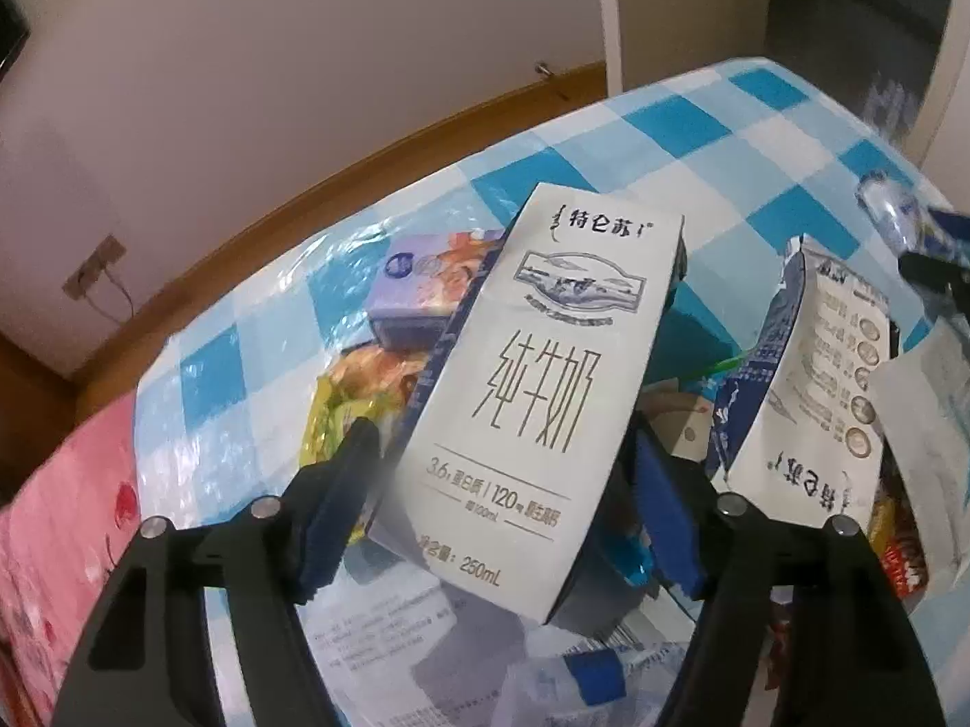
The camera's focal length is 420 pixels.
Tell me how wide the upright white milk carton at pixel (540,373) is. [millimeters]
Close to 56 mm.
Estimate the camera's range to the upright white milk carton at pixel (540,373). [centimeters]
I'd estimate 11.1 cm.
